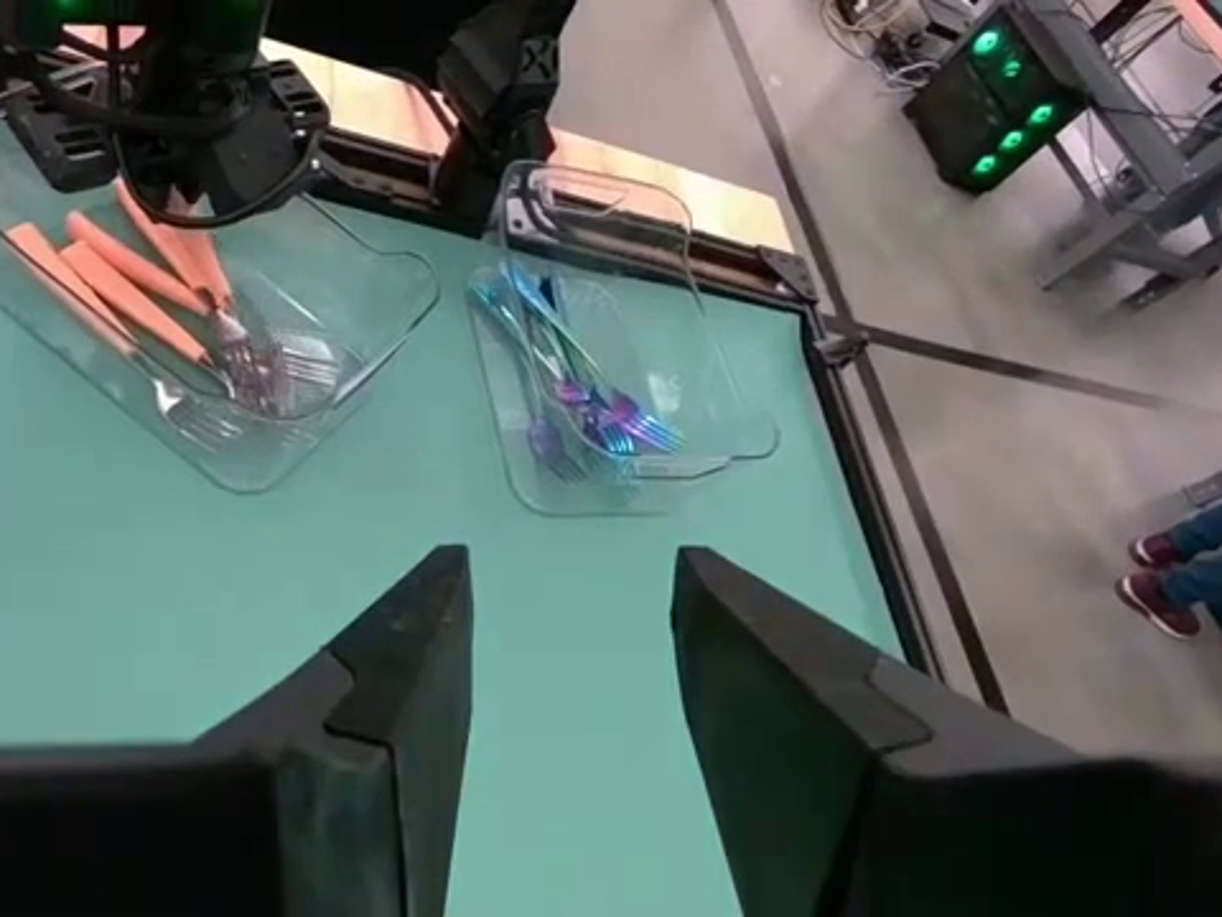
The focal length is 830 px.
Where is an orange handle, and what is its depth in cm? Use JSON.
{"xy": [98, 271], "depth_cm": 54.0}
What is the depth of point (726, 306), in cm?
79.9
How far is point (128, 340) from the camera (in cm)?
52.8
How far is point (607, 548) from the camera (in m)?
0.600
